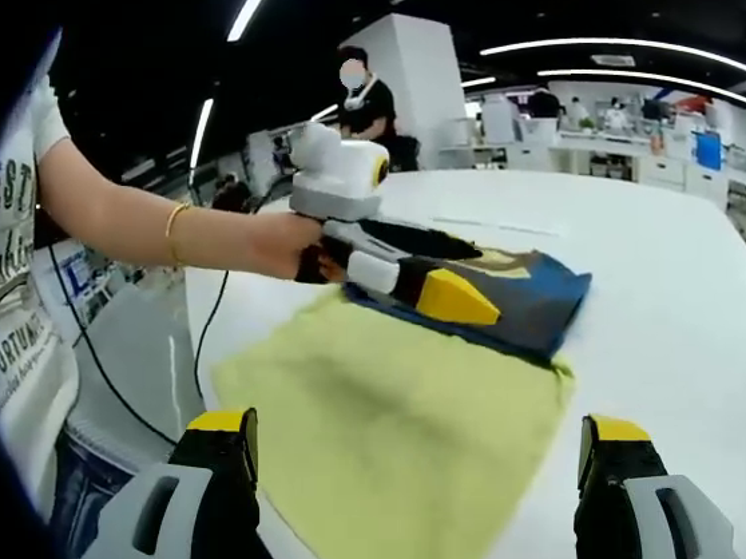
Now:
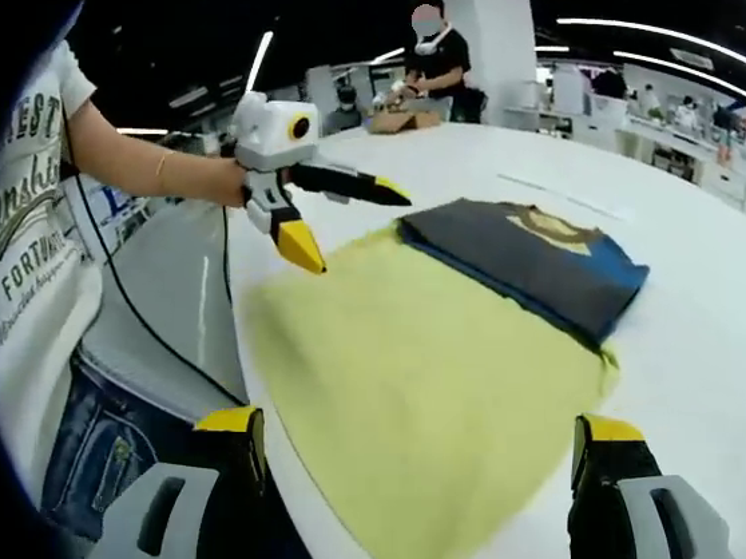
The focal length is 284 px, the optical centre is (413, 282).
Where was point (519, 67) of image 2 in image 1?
[448, 106]
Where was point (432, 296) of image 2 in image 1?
[380, 347]
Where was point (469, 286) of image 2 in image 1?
[415, 332]
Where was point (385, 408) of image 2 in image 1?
[351, 459]
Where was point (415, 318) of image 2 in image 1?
[367, 372]
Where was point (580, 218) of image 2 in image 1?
[517, 244]
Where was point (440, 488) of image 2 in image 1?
[416, 524]
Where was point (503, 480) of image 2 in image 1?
[476, 506]
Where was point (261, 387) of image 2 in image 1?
hidden
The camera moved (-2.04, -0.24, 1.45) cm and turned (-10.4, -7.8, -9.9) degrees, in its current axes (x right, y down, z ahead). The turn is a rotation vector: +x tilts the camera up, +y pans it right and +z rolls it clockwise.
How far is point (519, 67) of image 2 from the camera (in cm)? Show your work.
In image 1: (448, 106)
Lens distortion: too large to triangulate
Estimated depth ≈ 229.5 cm
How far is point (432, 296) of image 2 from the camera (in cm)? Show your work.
In image 1: (380, 347)
Lens distortion: small
With the camera's turn undone = (380, 347) rotated by (10.4, 7.8, 9.9) degrees = (413, 291)
Parallax in x = 413 − 432 = -19 px
Pixels from centre = 413 − 413 = 0 px
Depth = (focal length × move right − pixels from centre × move ahead) / parallax = (284 × (-2.04) − 0 × 1.45) / (-19) = (-579.36 − 0) / (-19) = -579.36 / (-19) = 30.5 cm
